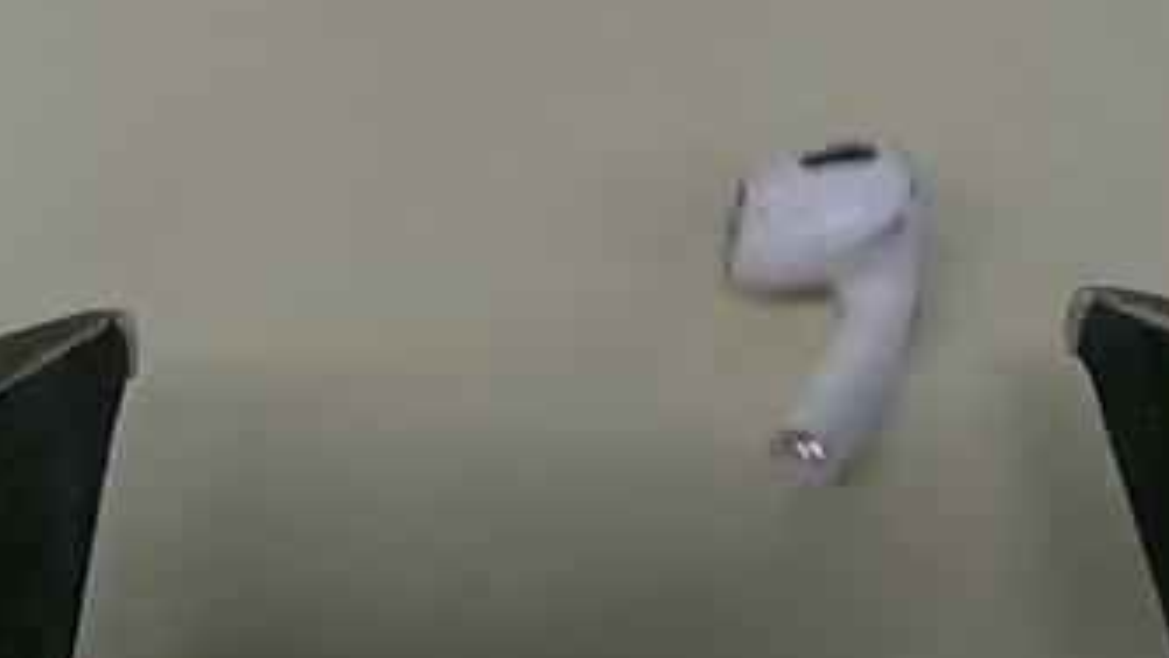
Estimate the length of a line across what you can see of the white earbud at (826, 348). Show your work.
True size: about 2.9 cm
Edges: (826, 141), (826, 481)
Size in pixels = 481 - 141 = 340 px
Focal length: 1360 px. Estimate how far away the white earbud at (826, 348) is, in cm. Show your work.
Depth = focal length * true size / size in pixels = 1360 * 2.9 / 340 = 11.6 cm
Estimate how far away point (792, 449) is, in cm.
10.9
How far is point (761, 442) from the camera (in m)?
0.11
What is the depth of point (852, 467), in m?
0.11
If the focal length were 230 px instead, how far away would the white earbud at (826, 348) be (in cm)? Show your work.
Depth = focal length * true size / size in pixels = 230 * 2.9 / 340 = 2.0 cm
